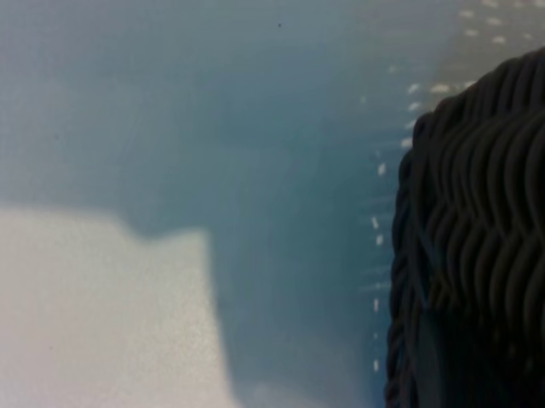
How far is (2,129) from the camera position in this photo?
13.9cm

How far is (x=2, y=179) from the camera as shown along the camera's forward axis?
5.57 inches
